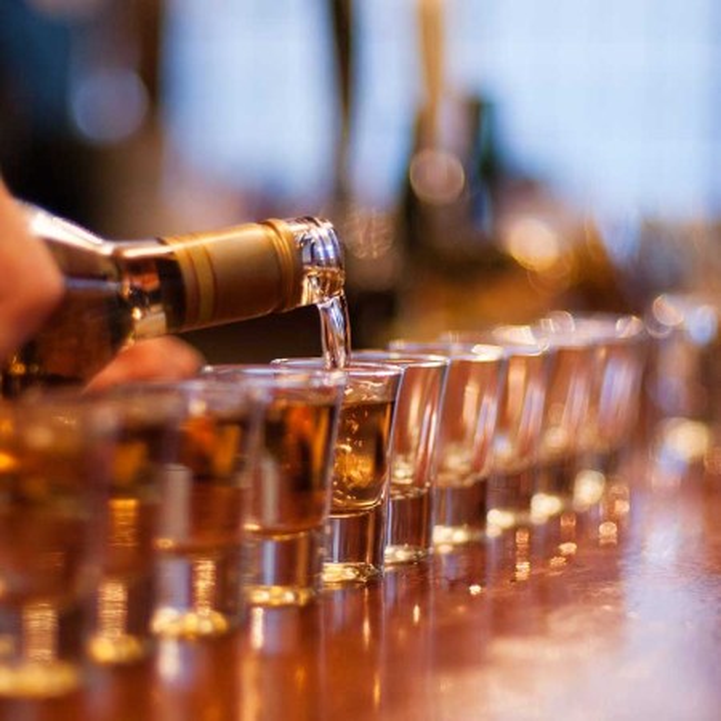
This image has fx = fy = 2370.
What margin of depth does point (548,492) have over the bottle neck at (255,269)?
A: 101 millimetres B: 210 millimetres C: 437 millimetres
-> B
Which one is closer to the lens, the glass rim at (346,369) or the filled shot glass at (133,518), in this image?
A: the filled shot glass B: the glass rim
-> A
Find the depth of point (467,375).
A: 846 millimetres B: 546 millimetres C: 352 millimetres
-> A
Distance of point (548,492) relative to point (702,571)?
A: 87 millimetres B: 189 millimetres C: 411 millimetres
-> B
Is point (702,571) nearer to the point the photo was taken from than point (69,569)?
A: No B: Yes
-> A
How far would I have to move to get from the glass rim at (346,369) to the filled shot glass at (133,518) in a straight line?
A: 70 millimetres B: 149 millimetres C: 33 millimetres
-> B
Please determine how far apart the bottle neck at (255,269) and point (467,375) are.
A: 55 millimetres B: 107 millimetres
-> B
